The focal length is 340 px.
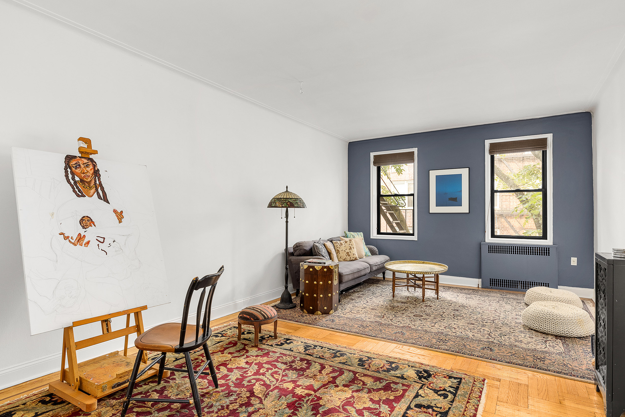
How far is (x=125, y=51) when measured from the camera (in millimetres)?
3302

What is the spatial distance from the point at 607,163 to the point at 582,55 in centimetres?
150

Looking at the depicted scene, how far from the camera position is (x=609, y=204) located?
390 cm

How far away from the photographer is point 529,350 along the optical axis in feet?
9.68

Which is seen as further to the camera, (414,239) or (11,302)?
(414,239)

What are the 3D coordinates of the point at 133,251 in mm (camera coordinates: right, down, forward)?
(-1401, 345, 2720)

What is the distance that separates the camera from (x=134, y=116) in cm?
335

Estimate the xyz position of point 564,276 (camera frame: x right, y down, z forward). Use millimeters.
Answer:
(3865, 1042, 4951)

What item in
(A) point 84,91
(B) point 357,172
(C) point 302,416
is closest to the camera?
(C) point 302,416

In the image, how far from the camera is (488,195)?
559 cm

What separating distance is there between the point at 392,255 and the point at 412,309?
7.61 ft

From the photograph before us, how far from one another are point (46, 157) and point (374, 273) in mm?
4652

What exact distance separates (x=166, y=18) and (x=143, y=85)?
880 mm

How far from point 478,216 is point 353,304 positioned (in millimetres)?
2796

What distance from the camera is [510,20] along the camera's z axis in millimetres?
2643

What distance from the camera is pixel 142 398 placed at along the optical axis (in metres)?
2.06

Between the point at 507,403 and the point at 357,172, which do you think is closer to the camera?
the point at 507,403

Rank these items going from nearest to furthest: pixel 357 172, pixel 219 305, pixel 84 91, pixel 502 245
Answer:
pixel 84 91 < pixel 219 305 < pixel 502 245 < pixel 357 172

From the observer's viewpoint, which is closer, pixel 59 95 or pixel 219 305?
pixel 59 95

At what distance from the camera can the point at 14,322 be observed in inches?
101

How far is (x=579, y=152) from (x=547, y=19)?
125 inches

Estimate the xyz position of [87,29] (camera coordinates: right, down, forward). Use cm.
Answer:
(-186, -148, 297)

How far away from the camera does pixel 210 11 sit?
8.74 ft
